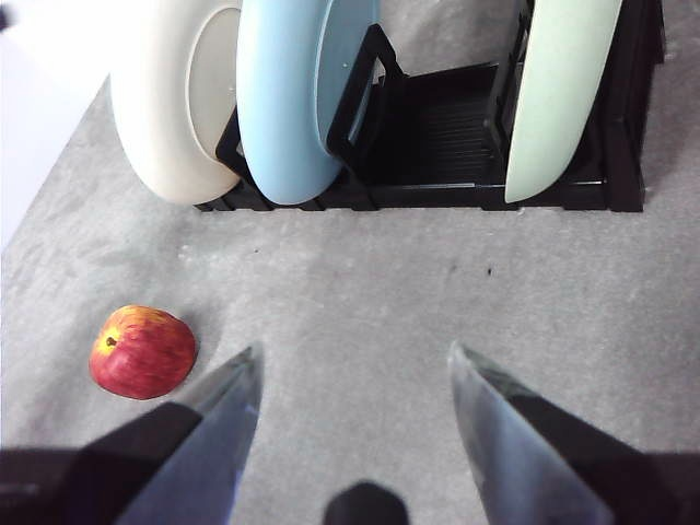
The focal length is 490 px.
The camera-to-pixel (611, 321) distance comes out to 0.257 meters.
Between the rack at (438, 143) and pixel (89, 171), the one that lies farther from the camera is pixel (89, 171).
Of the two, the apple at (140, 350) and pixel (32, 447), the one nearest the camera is the apple at (140, 350).
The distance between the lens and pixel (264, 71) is 0.247 meters.
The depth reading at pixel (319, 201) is 0.405 meters.
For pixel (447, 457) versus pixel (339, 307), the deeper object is pixel (339, 307).
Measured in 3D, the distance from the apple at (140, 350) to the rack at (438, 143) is 0.270 meters.
